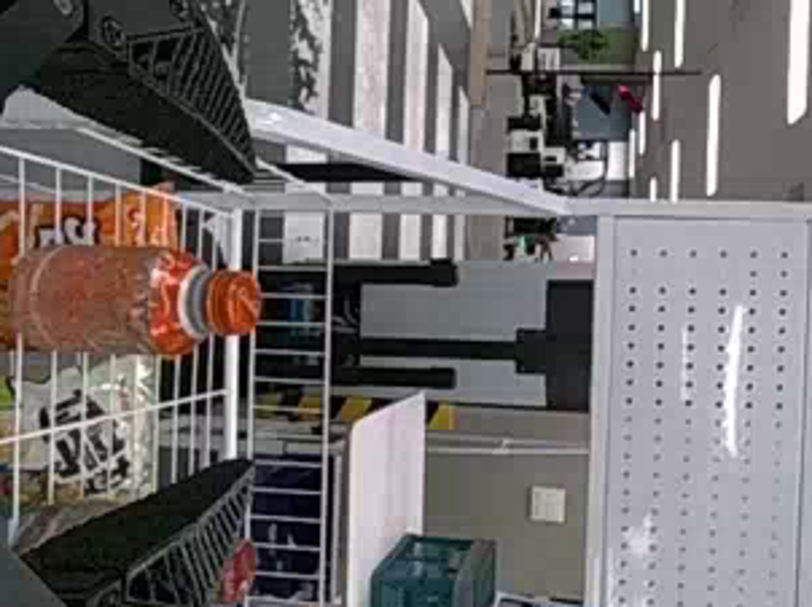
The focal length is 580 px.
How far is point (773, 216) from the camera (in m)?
0.49
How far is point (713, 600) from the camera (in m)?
0.50
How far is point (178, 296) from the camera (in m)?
0.33
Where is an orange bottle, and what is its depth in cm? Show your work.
Position in the image: (103, 302)
Edges: (12, 302), (259, 302)
Apparent size = 259 - 12 = 247 px
Physical size ~ 13.4 cm
Depth = focal length * physical size / apparent size = 580 * 13.4 / 247 = 31.5 cm
